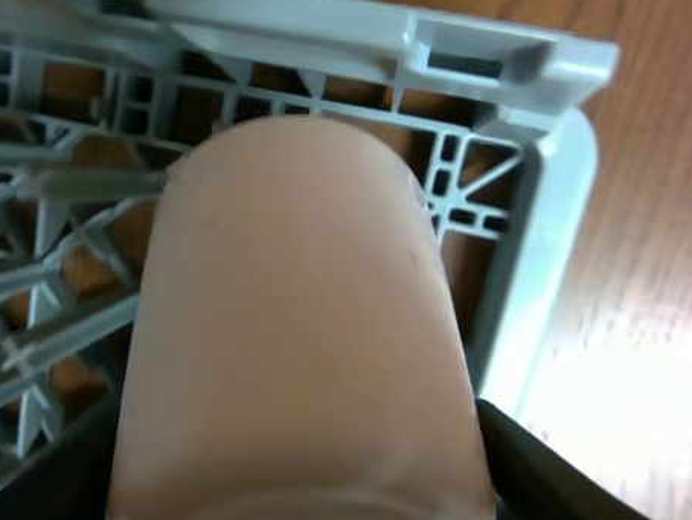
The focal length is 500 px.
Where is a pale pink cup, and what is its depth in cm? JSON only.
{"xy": [296, 310], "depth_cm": 7.5}
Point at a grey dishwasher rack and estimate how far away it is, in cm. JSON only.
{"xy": [538, 83], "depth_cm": 11.3}
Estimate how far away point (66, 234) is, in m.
0.225
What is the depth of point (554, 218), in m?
0.180
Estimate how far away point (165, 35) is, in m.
0.149
